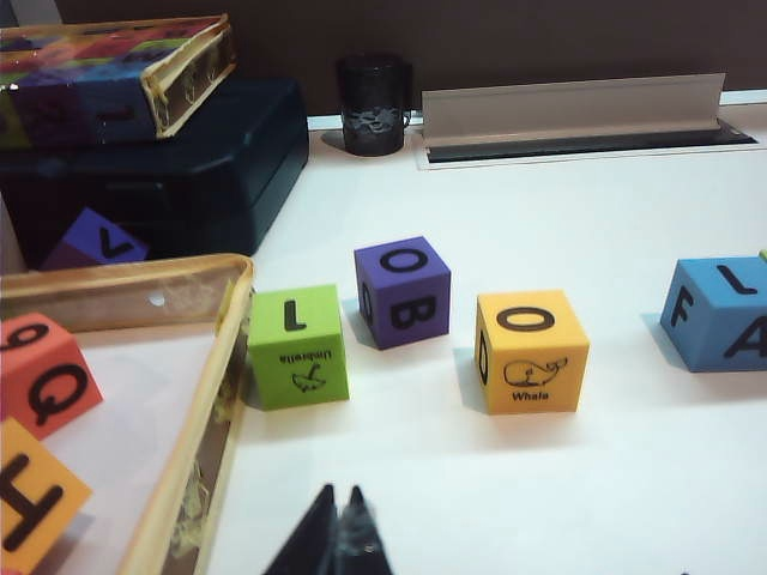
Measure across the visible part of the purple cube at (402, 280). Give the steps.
True size ≈ 6.7 cm
Endpoints: (395, 242), (415, 340)
Size in the image = √((415 − 395)² + (340 − 242)²) = 100 px
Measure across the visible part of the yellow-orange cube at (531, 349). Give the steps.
True size ≈ 6.8 cm
Endpoints: (529, 291), (534, 410)
Size in the image = √((534 − 529)² + (410 − 291)²) = 119 px
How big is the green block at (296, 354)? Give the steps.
True size ≈ 6.8 cm
Endpoints: (288, 289), (303, 404)
Size in the image = √((303 − 288)² + (404 − 289)²) = 116 px
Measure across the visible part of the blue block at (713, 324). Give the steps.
True size ≈ 6.7 cm
Endpoints: (713, 259), (713, 370)
Size in the image = 370 − 259 = 111 px
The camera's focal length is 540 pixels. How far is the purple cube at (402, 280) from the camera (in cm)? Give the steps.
Depth = focal length × true size / size in the image = 540 × 6.7 / 100 = 36.2 cm
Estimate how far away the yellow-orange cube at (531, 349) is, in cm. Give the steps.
Depth = focal length × true size / size in the image = 540 × 6.8 / 119 = 30.9 cm
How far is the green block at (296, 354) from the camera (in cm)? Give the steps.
Depth = focal length × true size / size in the image = 540 × 6.8 / 116 = 31.7 cm
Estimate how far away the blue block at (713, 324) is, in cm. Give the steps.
Depth = focal length × true size / size in the image = 540 × 6.7 / 111 = 32.6 cm
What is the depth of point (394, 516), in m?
0.259
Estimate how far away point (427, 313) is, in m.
0.354
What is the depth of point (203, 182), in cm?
40.9
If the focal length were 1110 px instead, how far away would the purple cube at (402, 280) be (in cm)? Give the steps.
Depth = focal length × true size / size in the image = 1110 × 6.7 / 100 = 74.4 cm
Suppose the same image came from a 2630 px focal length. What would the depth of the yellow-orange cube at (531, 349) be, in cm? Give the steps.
Depth = focal length × true size / size in the image = 2630 × 6.8 / 119 = 150.3 cm
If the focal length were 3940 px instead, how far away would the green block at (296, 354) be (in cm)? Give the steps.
Depth = focal length × true size / size in the image = 3940 × 6.8 / 116 = 231.0 cm
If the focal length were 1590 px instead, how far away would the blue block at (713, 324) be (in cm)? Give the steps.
Depth = focal length × true size / size in the image = 1590 × 6.7 / 111 = 96.0 cm
